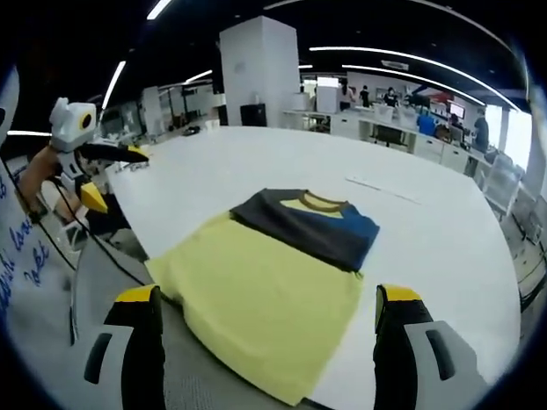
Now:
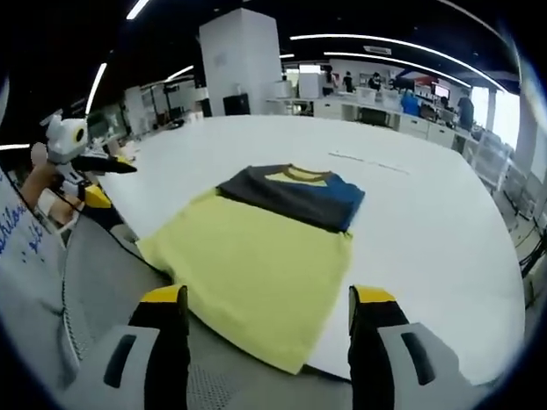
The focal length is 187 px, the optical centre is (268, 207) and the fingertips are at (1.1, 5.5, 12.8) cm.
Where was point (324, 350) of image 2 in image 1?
[325, 386]
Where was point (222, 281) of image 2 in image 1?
[233, 314]
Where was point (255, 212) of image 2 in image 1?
[268, 241]
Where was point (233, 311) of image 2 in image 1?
[243, 344]
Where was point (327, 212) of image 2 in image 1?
[341, 247]
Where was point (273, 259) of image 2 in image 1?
[283, 296]
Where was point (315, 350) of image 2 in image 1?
[317, 385]
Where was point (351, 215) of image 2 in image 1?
[364, 253]
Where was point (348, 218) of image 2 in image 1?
[361, 256]
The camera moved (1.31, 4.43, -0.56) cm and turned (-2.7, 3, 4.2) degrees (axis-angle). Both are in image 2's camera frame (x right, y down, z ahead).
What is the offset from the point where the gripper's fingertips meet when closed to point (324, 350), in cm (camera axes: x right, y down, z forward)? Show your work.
Match in image 1: (325, 386)
Lens distortion: too large to triangulate
Estimated depth ≈ 16.3 cm
Right of the camera ≈ 6.7 cm
Down from the camera ≈ 16.9 cm
From the fingertips = (right, down, depth) - fingertips = (6.7, 16.9, 16.3) - (1.1, 5.5, 12.8) = (5.6, 11.4, 3.5) cm
Is that point where the fingertips would close? no
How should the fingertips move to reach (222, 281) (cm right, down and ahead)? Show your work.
Match in image 1: (233, 314)
Lens distortion: too large to triangulate
Estimated depth ≈ 25.6 cm
Right of the camera ≈ -6.7 cm
Down from the camera ≈ 11.1 cm
From the fingertips = (right, down, depth) - fingertips = (-6.7, 11.1, 25.6) - (1.1, 5.5, 12.8) = (-7.8, 5.6, 12.8) cm
Is that point where the fingertips would close? no
